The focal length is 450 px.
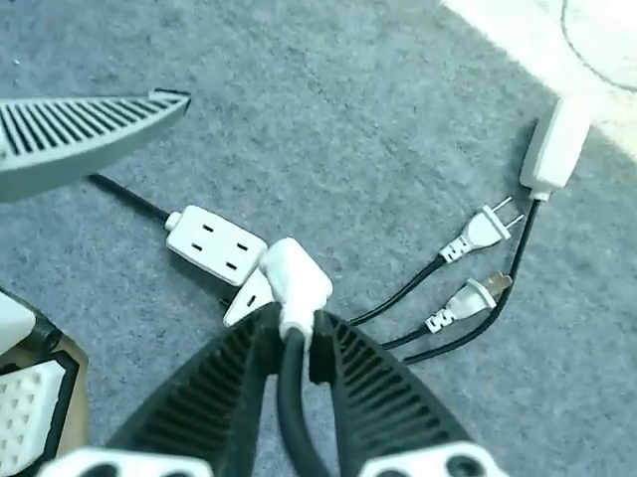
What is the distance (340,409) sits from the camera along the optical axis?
0.091 metres

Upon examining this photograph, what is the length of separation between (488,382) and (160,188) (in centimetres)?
22.2

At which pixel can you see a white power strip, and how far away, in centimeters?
(553, 143), 24.8 centimeters

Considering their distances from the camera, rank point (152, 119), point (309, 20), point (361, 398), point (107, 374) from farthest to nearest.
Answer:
1. point (309, 20)
2. point (107, 374)
3. point (152, 119)
4. point (361, 398)

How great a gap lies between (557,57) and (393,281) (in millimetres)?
177

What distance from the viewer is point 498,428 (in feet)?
0.848

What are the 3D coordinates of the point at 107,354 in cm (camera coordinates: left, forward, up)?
(12.6, 25.4, -6.5)

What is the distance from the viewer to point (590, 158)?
0.278 meters

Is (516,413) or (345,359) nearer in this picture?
(345,359)

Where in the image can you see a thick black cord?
(292, 398)

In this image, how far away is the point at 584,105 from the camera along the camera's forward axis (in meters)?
0.249

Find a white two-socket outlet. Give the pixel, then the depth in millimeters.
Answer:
[216, 243], 243 millimeters

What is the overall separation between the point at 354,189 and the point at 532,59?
0.141m

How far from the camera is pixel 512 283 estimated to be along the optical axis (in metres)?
0.259

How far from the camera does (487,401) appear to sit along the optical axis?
26.0 centimetres

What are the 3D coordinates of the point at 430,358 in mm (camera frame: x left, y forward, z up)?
(-58, 261, -69)

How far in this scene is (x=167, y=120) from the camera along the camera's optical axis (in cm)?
15.5

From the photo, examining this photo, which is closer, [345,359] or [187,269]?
[345,359]

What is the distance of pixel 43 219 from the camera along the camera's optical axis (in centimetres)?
26.1

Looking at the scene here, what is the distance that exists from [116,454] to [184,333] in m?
0.192

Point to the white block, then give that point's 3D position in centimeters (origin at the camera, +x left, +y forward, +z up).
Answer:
(296,275), at (1.1, 13.7, -1.1)
